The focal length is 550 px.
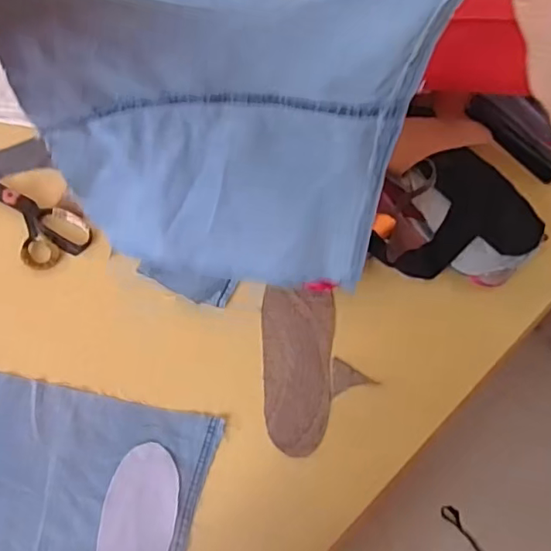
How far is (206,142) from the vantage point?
487 mm

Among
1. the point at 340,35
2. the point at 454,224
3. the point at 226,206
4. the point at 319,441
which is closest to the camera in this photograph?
the point at 340,35

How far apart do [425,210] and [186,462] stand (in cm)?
41.8

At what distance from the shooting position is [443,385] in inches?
25.46

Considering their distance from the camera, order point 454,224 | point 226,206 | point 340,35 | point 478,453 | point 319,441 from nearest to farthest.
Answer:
1. point 340,35
2. point 226,206
3. point 319,441
4. point 454,224
5. point 478,453

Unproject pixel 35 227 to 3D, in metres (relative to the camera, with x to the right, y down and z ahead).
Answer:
(-0.312, -0.062, 0.687)

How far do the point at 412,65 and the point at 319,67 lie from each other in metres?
0.062

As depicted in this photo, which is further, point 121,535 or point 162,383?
point 162,383

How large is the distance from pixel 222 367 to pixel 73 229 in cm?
26.2

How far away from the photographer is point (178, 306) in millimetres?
669

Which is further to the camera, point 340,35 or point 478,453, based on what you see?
point 478,453

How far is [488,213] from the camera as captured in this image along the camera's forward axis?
67.1 cm

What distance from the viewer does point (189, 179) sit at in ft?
1.729

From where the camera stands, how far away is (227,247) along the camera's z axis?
589mm

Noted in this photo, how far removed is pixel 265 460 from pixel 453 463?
0.631 m

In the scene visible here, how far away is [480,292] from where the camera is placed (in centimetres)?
68.7

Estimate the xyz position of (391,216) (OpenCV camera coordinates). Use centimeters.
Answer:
(13.8, -7.3, 70.9)

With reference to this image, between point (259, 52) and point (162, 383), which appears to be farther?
point (162, 383)

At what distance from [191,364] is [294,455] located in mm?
156

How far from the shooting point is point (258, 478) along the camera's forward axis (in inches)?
23.42

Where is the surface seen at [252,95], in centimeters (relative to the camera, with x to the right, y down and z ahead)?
(-2.0, -14.1, 43.7)

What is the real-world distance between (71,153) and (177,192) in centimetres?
10.8

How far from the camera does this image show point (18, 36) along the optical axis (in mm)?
322
